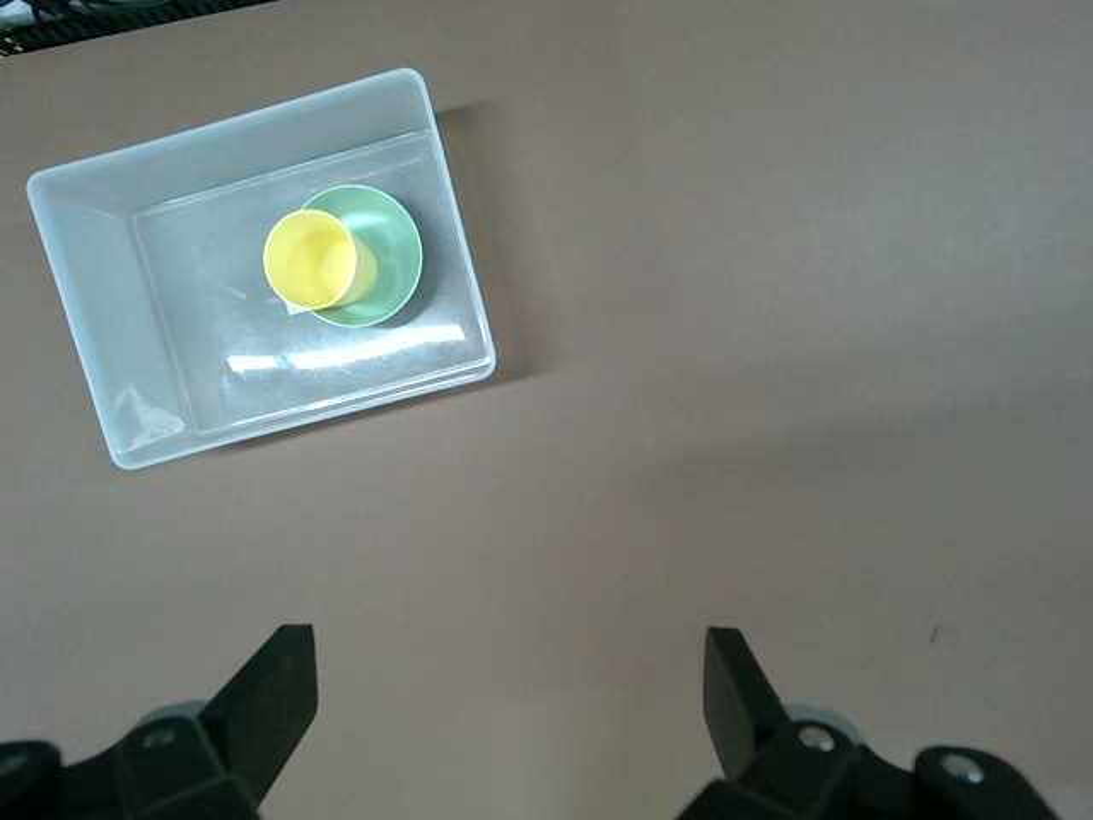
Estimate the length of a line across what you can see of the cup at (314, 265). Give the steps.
Real size ≈ 8.3 cm
Opposite edges: (282, 298), (349, 231)
Size in pixels = √((349 - 282)² + (298 - 231)²) = 95 px
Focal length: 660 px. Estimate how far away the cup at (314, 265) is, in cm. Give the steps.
Depth = focal length × real size / size in pixels = 660 × 8.3 / 95 = 57.7 cm
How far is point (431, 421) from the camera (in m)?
0.62
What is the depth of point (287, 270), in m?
0.55
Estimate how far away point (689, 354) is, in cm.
60.6
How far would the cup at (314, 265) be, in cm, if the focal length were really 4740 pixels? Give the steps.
Depth = focal length × real size / size in pixels = 4740 × 8.3 / 95 = 414.1 cm
